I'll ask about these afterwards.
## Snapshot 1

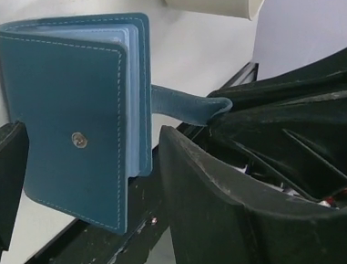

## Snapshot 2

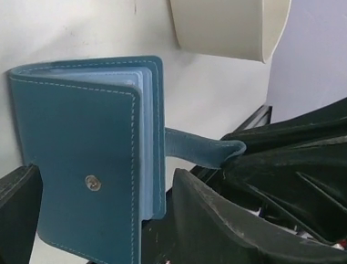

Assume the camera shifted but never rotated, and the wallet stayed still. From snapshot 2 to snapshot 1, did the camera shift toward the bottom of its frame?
yes
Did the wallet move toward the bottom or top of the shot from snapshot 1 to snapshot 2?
bottom
